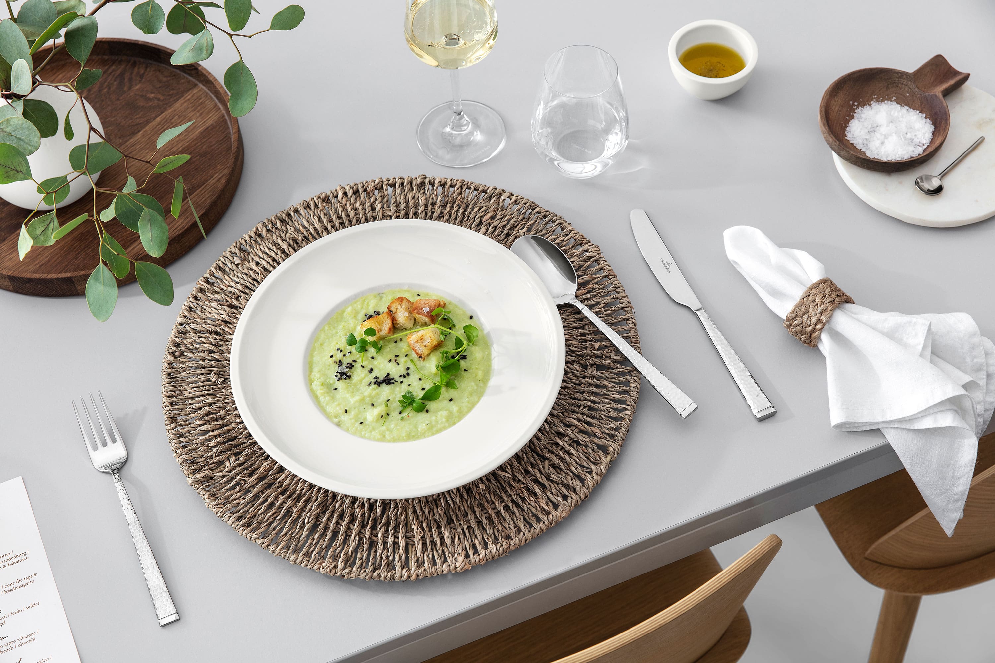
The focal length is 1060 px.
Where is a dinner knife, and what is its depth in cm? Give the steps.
Location: (692, 301)
Edges: (632, 212), (769, 416)
Size in pixels = sqrt((769 - 632)**2 + (416 - 212)**2) = 246 px
Physical size ~ 19.9 cm
Depth = focal length * physical size / size in pixels = 1060 * 19.9 / 246 = 85.7 cm
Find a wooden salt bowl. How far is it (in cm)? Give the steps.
Location: (889, 90)
Edges: (819, 127), (966, 80)
Size in pixels = sqrt((966 - 819)**2 + (127 - 80)**2) = 154 px
Physical size ~ 13.5 cm
Depth = focal length * physical size / size in pixels = 1060 * 13.5 / 154 = 92.9 cm
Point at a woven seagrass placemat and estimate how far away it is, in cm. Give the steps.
Location: (397, 521)
Edges: (166, 417), (636, 386)
Size in pixels = sqrt((636 - 166)**2 + (417 - 386)**2) = 471 px
Physical size ~ 34.7 cm
Depth = focal length * physical size / size in pixels = 1060 * 34.7 / 471 = 78.1 cm
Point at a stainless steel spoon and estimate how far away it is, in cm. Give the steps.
Location: (567, 294)
Edges: (519, 239), (689, 413)
Size in pixels = sqrt((689 - 519)**2 + (413 - 239)**2) = 243 px
Physical size ~ 19.3 cm
Depth = focal length * physical size / size in pixels = 1060 * 19.3 / 243 = 84.2 cm
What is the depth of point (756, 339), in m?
0.834
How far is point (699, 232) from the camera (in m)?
0.886
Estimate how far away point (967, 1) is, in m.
1.019
